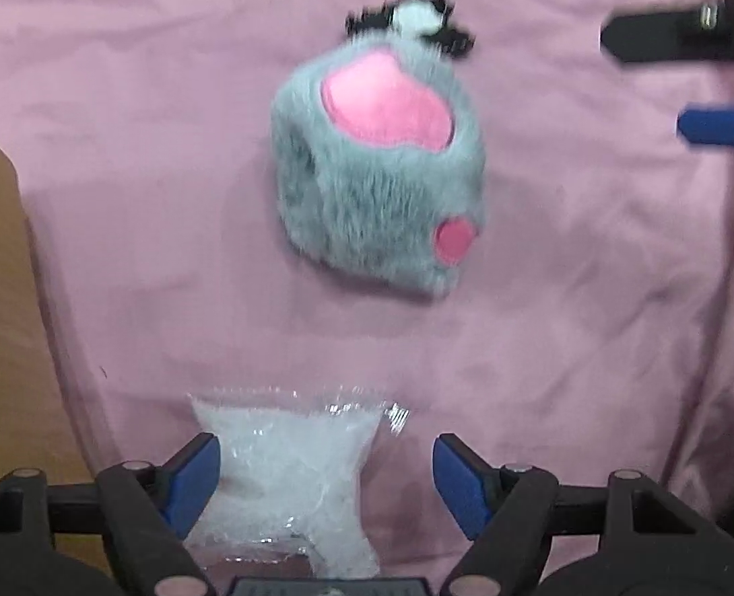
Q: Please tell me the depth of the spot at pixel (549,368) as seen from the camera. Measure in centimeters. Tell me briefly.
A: The estimated depth of the spot at pixel (549,368) from the camera is 20.4 cm.
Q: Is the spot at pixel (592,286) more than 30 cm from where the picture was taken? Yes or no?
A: No.
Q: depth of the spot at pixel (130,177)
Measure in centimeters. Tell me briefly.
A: The camera is separated from the spot at pixel (130,177) by 20.2 cm.
